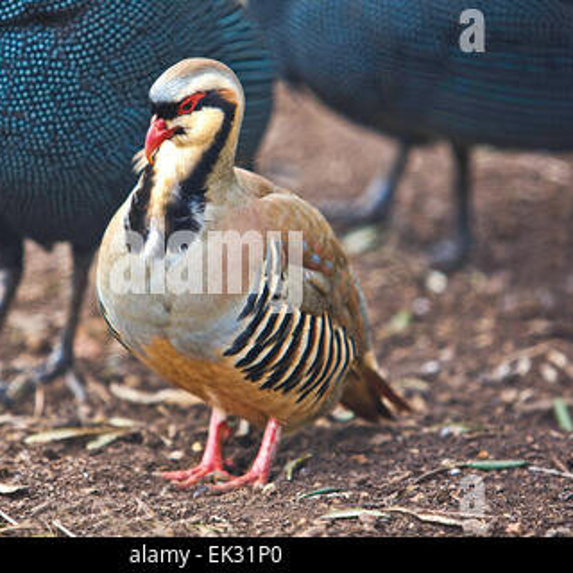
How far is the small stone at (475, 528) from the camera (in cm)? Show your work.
Edges: (462, 526), (490, 528)
Physical size ≈ 8.9 cm
Apparent size = √((490 − 462)² + (528 − 526)²) = 28 px
Focal length ≈ 1010 px
Depth = focal length × physical size / apparent size = 1010 × 8.9 / 28 = 321.0 cm
